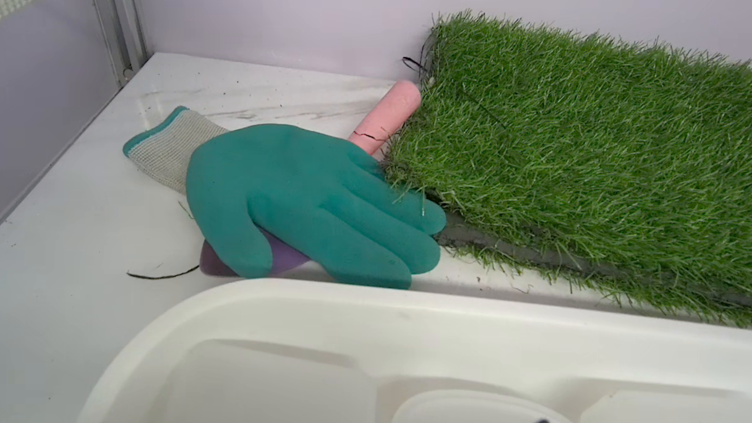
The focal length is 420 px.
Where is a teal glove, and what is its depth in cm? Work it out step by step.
Pixel: (290, 180)
Endpoints: (187, 195), (443, 213)
Size in pixels = √((443 − 187)² + (213 − 195)²) = 257 px
Physical size ≈ 15.6 cm
Distance from the camera = focal length × physical size ÷ size in pixels = 420 × 15.6 ÷ 257 = 25.5 cm
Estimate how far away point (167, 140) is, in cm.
30.9
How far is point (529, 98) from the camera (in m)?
0.344
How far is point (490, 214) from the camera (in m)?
0.259
